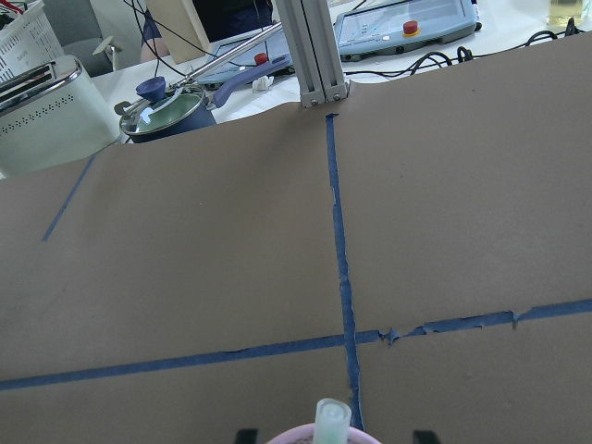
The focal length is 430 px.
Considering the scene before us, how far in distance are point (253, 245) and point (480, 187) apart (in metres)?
0.238

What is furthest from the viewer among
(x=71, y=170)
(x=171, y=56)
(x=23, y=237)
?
(x=171, y=56)

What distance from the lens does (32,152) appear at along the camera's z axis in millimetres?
810

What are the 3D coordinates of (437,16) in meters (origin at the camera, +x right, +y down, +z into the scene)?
(0.294, -0.427, 0.892)

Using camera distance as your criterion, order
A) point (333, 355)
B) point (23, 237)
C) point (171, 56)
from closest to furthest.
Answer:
point (333, 355) → point (23, 237) → point (171, 56)

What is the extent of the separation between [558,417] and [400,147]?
319 millimetres

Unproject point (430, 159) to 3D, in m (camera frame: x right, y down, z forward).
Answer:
(0.148, -0.068, 0.474)

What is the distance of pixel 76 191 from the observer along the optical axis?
64.7 centimetres

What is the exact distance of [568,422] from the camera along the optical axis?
26.5 centimetres

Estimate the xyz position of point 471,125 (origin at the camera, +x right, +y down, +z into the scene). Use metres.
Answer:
(0.202, -0.111, 0.496)

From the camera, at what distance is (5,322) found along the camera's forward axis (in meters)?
0.482

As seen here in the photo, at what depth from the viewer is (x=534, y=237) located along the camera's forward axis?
366 millimetres

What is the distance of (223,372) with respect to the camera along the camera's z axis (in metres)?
0.359

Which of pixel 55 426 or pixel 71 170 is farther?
pixel 71 170

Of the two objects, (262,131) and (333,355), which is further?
(262,131)

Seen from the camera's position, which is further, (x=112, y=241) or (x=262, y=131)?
(x=262, y=131)

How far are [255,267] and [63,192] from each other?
398 millimetres

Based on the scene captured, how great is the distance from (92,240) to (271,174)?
244mm

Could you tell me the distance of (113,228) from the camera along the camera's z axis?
551mm

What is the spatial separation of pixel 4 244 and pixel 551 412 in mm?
669

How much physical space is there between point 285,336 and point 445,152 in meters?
0.271

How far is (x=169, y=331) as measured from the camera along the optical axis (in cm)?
40.6

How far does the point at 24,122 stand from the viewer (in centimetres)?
78.0
